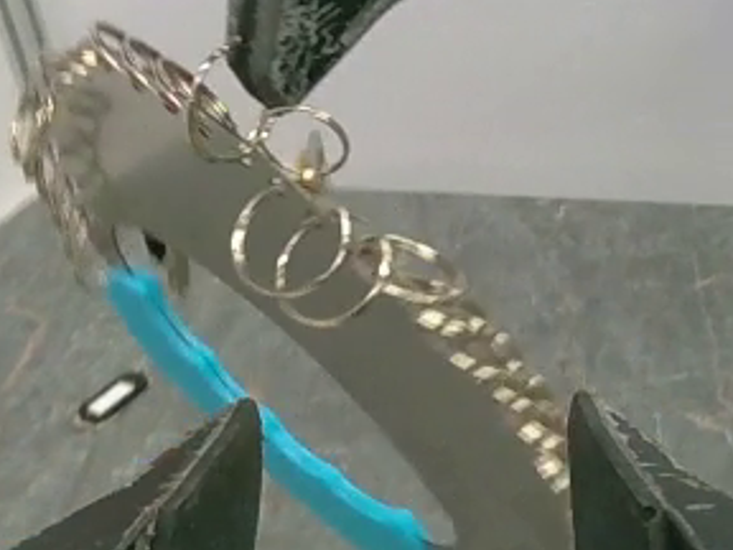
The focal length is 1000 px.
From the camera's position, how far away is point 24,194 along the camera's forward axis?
3.014ft

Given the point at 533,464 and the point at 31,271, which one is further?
the point at 31,271

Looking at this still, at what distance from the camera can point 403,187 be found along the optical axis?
0.855 metres

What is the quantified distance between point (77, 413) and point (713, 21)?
1.645ft

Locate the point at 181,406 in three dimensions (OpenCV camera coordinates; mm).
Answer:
(-109, 78, 602)

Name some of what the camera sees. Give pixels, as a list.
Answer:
- keyring (291,174)

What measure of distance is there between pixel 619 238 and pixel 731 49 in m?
0.158

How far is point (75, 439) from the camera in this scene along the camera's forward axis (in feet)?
1.929

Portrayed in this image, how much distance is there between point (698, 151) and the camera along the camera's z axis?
746 mm

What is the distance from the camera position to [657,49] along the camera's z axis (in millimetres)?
718

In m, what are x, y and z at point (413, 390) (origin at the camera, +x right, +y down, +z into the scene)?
(0.009, 0.022, 0.189)

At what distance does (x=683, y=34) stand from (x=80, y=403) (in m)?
0.482

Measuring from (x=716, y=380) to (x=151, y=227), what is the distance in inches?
16.42

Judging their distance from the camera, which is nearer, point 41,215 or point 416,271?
point 416,271

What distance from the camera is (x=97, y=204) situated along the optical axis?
0.707 feet

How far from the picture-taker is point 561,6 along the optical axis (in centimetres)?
72.8

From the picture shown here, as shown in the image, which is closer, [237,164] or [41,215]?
[237,164]

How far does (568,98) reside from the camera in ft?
2.500
